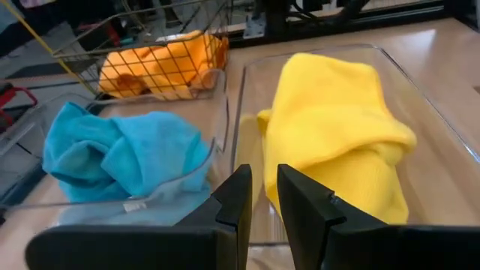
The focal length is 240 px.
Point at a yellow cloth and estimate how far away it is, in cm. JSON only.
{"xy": [334, 134], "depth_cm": 20.6}
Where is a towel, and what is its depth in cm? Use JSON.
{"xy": [112, 157], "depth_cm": 26.0}
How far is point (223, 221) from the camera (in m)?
0.061
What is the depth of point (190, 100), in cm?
46.2
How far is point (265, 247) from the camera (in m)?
0.234
